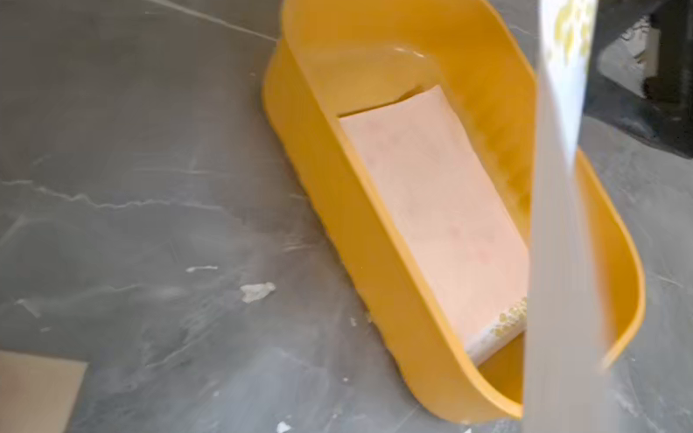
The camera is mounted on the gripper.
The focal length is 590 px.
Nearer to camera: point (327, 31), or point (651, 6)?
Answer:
point (651, 6)
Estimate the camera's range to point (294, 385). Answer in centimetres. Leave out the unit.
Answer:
28.6
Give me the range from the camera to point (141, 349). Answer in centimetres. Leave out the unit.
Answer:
26.9
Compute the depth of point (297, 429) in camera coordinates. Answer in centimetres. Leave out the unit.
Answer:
28.0
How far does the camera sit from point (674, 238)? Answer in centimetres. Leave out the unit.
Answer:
47.3
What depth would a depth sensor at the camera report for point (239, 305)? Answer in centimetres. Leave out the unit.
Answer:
29.1
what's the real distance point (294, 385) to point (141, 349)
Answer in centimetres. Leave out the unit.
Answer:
6.3
